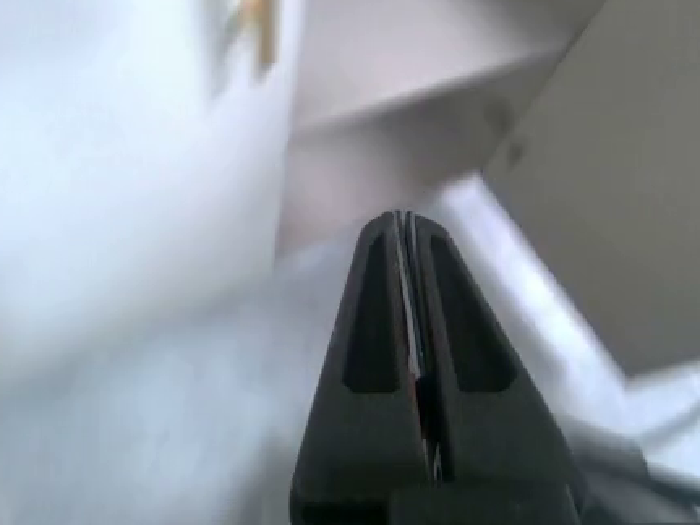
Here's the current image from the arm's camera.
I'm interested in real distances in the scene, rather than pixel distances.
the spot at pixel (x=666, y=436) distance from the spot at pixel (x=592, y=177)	0.539 m
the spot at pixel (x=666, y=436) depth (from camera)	0.883 m
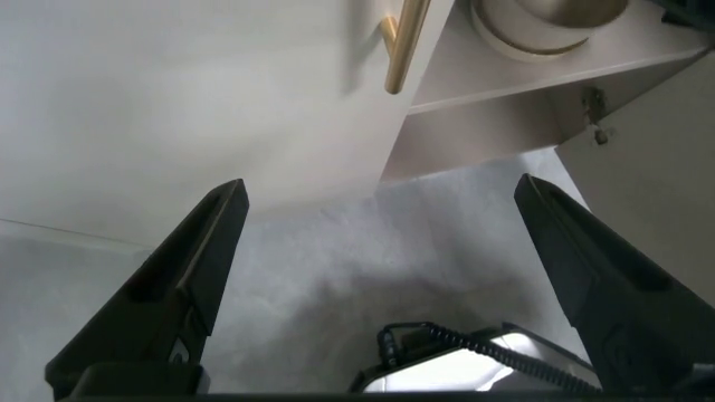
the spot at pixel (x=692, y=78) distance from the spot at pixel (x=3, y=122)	0.627 m
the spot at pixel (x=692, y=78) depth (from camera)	0.402 m
